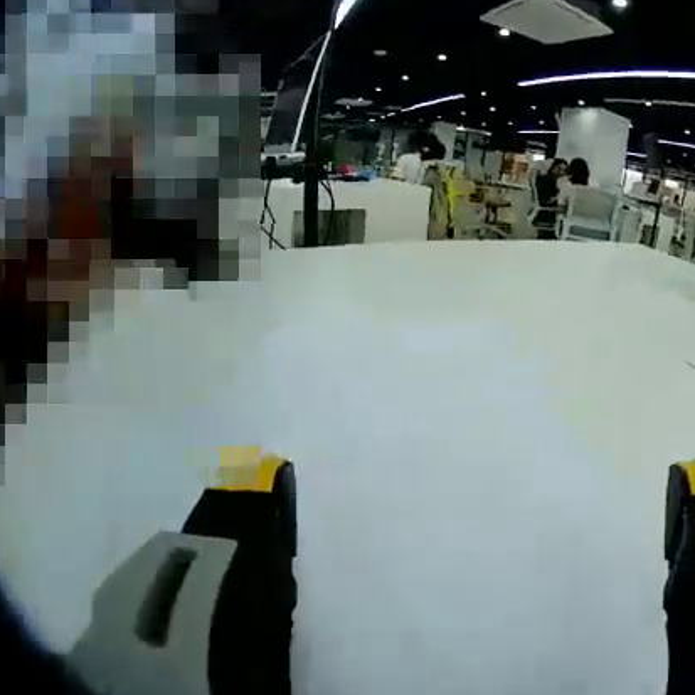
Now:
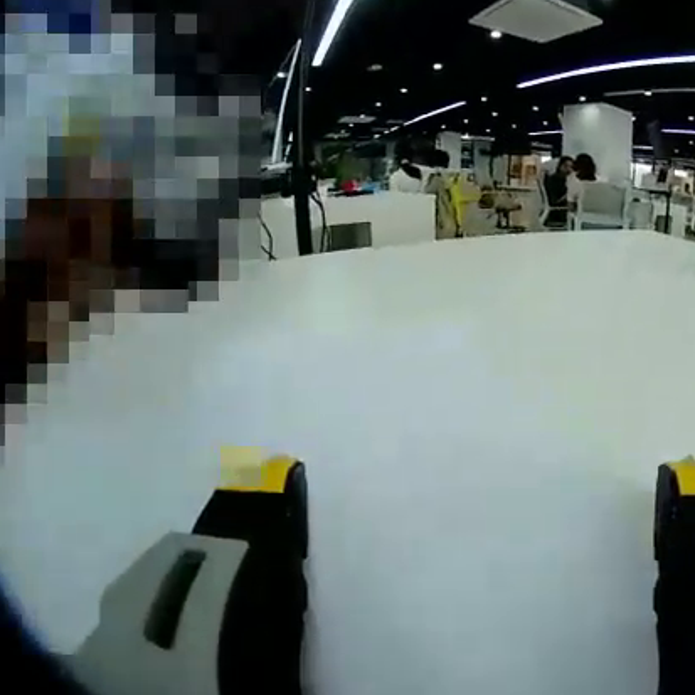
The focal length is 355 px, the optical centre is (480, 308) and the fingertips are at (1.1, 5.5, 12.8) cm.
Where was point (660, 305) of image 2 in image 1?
[651, 323]
